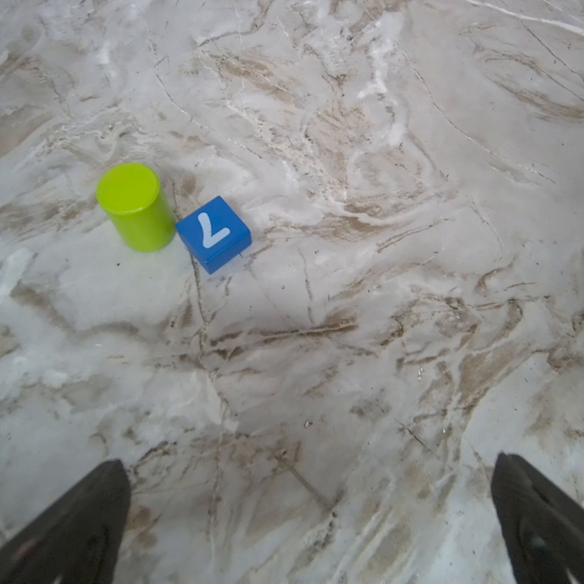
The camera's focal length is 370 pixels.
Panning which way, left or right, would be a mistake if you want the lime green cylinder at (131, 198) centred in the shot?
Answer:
Right.
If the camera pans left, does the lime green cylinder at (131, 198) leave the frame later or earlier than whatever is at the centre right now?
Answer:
Later.
